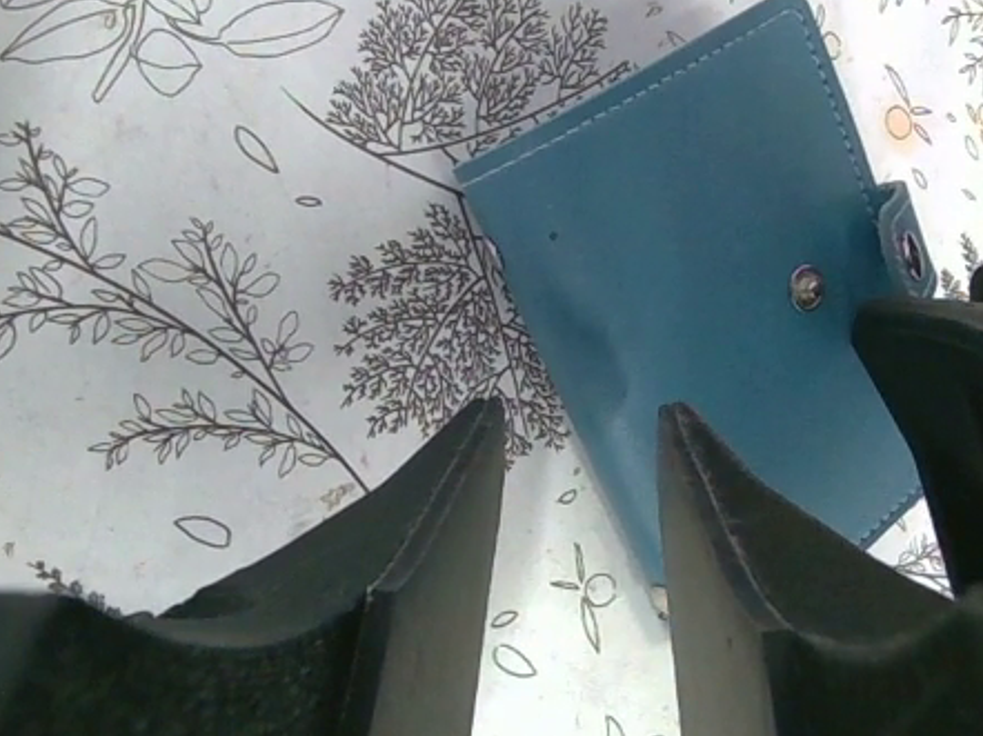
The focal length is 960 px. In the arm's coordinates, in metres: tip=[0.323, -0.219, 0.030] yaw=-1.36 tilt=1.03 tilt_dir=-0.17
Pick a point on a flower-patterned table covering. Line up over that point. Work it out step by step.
Flower-patterned table covering: at (110, 18)
Going straight down, the gripper lands at: (507, 412)
Error right in the picture ≈ -0.066 m
Error up in the picture ≈ 0.060 m
Picture right, in the arm's axes = (cos(yaw), sin(yaw)) = (cos(-1.36), sin(-1.36)) = (0.209, -0.978)
Picture up, in the arm's axes = (-sin(yaw), cos(yaw)) = (0.978, 0.209)
Move = error right × picture right + error up × picture up = -0.066 × (0.209, -0.978) + 0.060 × (0.978, 0.209) = (0.045, 0.077) m
New position = tip + move = (0.323, -0.219) + (0.045, 0.077) = (0.368, -0.142) m
Length of the move = √(0.045² + 0.077²) = 0.089 m
Already lined up (within 0.02 m)? 0.089 ≥ 0.02, so no
